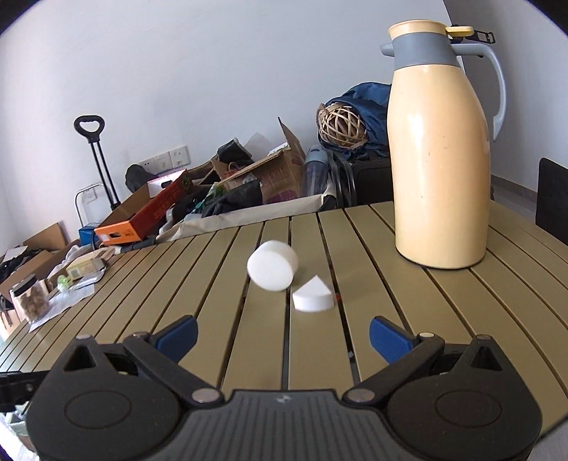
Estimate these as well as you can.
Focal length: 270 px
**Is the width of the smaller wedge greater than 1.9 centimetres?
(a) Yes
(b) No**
a

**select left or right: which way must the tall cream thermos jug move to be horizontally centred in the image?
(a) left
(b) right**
a

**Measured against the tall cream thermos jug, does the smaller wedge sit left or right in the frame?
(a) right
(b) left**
b

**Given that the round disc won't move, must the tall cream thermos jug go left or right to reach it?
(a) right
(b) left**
b

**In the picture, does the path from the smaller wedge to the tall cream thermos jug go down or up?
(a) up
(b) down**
a

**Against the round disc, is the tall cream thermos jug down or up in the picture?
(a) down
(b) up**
b

